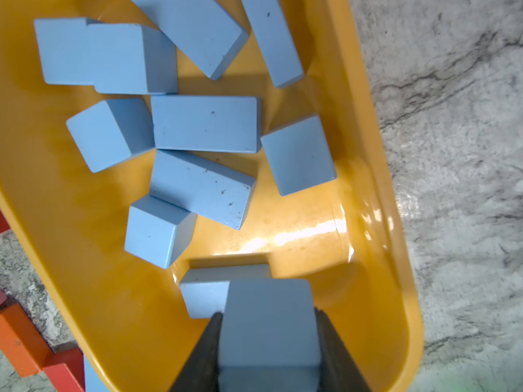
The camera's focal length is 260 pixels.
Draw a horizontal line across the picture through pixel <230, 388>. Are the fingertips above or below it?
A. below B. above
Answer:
B
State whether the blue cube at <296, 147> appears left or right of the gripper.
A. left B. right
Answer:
B
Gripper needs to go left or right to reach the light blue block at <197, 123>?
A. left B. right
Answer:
A
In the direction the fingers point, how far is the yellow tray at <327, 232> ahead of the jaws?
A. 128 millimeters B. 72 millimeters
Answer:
B
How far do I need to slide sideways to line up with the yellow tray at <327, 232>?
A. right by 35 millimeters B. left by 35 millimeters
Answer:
A
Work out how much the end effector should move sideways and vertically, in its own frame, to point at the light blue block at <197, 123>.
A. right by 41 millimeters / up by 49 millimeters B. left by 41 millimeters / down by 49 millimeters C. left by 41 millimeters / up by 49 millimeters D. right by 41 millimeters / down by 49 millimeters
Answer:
C
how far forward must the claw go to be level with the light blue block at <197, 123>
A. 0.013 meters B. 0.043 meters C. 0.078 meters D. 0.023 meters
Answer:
C
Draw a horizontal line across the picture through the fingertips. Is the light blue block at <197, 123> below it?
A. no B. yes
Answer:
A
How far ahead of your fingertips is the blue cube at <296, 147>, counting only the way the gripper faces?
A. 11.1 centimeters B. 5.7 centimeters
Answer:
B
